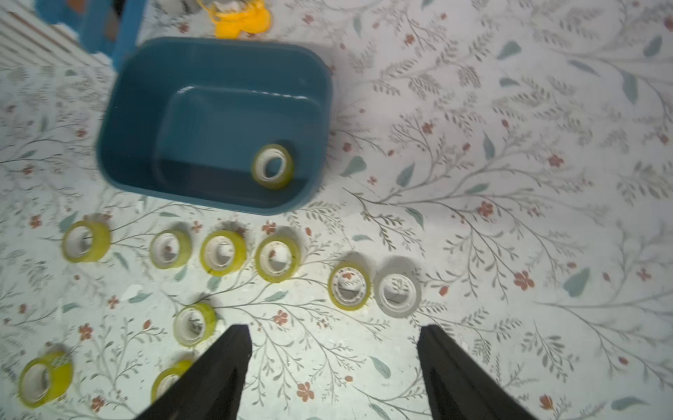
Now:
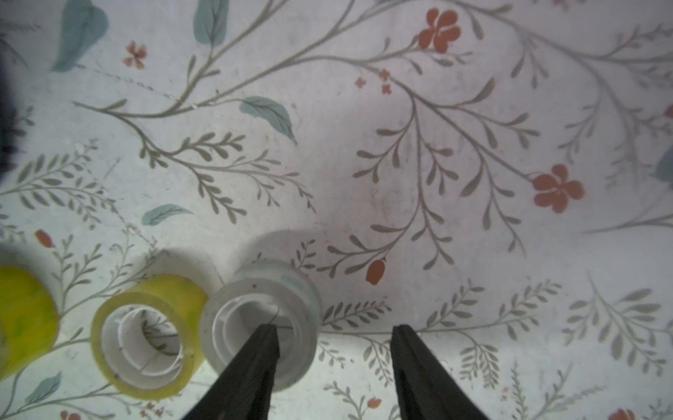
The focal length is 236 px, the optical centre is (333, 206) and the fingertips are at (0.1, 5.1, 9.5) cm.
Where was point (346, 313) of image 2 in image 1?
[427, 304]
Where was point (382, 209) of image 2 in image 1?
[451, 265]
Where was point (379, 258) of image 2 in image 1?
[446, 285]
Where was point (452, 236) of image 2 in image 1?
[478, 286]
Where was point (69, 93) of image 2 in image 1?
[342, 184]
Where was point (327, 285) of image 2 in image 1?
[422, 289]
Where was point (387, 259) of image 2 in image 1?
[449, 287]
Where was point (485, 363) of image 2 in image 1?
[485, 349]
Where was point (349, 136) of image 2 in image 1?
[444, 233]
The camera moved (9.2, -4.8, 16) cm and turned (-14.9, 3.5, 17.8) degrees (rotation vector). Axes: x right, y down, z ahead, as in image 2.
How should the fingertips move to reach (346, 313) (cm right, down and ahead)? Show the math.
Same point in image 1: (427, 304)
Lens distortion: small
With the camera's turn undone = (427, 304) rotated by (14.9, -3.5, -17.8) degrees = (421, 209)
Parallax in y = 209 - 313 = -104 px
Pixels from centre = 209 - 206 = 3 px
Depth = (focal length · move down - pixels from centre · move ahead) / parallax = (236 · (-4.8) - 3 · 16) / (-104) = (-1132.8 - 48) / (-104) = -1180.8 / (-104) = 11.4 cm
Right of the camera ≈ 0.6 cm
Down from the camera ≈ 4.8 cm
From the fingertips = (right, down, depth) - fingertips = (0.6, 4.8, 11.4) - (0.1, 5.1, 9.5) = (0.5, -0.3, 1.9) cm
Would closing now pinch that exact spot? no
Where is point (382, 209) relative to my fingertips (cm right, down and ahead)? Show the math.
Same point in image 1: (451, 265)
Lens distortion: small
With the camera's turn undone = (451, 265) rotated by (14.9, -3.5, -17.8) degrees = (435, 168)
Parallax in x = 435 - 382 = 53 px
Pixels from centre = 435 - 333 = 102 px
Depth = (focal length · move right - pixels from centre · move ahead) / parallax = (236 · 9.2 - 102 · 16) / 53 = (2171.2 - 1632) / 53 = 539.2 / 53 = 10.2 cm
Right of the camera = (x - centre x) · depth / focal length = (382 - 333) · 10.2 / 236 = 2.1 cm
Down from the camera = (y - centre y) · depth / focal length = (209 - 206) · 10.2 / 236 = 0.1 cm
From the fingertips = (right, down, depth) - fingertips = (2.1, 0.1, 10.2) - (0.1, 5.1, 9.5) = (2.0, -5.0, 0.7) cm
Would closing now pinch that exact spot? no
